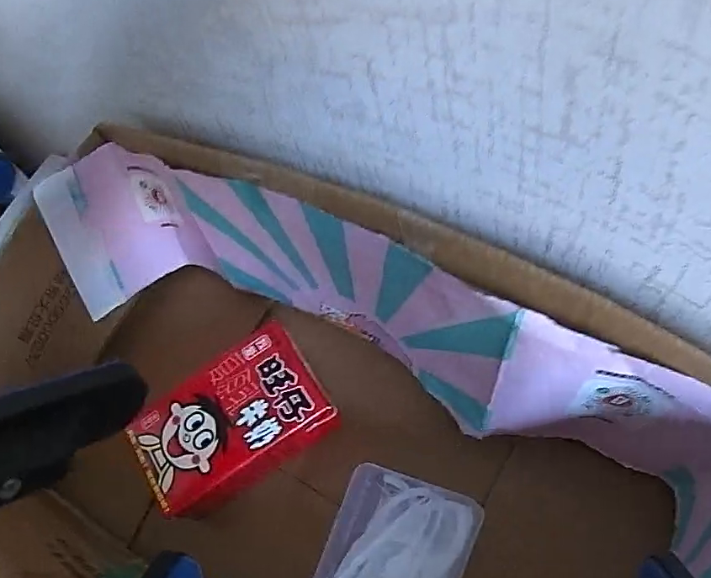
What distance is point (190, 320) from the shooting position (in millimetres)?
305

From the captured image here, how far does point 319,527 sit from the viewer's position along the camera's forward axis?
23.5cm

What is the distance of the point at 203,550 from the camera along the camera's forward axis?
240 millimetres

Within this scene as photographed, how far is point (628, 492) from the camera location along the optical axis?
8.30 inches

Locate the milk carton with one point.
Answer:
(235,419)

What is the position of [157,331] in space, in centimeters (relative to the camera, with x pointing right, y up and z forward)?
(-12.3, -2.2, 30.8)

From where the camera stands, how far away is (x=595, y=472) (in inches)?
8.68

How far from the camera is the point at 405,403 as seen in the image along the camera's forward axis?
0.256 metres

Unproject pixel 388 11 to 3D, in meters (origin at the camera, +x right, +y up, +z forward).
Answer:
(0.008, 0.088, 0.146)

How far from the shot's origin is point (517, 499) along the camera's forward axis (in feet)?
0.731

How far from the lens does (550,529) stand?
21.2 cm

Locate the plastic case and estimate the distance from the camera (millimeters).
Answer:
(392, 570), 217 millimeters
